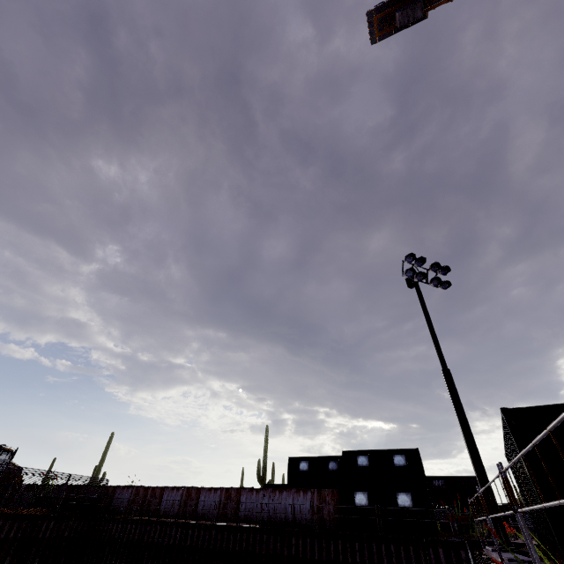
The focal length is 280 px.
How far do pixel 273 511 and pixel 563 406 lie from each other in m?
22.4

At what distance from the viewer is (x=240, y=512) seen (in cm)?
2217

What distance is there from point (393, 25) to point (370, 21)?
2.86m

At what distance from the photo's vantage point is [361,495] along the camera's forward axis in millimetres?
19859

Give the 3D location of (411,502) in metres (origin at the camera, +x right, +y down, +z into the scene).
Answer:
(8.57, 14.56, 18.59)

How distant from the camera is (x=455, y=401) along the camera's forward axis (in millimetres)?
11305

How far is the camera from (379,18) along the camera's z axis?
112 ft

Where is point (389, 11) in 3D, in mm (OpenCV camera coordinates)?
(12752, -31907, 33312)

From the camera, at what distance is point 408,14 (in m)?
32.0

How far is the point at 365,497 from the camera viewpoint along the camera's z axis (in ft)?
64.7

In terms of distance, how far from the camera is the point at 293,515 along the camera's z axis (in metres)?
20.7

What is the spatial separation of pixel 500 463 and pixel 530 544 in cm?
96

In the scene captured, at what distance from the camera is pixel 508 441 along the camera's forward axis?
23.1ft

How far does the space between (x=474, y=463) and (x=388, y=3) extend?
45.9 meters

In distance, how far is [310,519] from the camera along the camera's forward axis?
66.1ft

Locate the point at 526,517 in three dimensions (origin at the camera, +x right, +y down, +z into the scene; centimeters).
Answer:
(2702, 2604, 3116)

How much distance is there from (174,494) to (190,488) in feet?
5.43

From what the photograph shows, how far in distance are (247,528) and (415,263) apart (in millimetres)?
20647
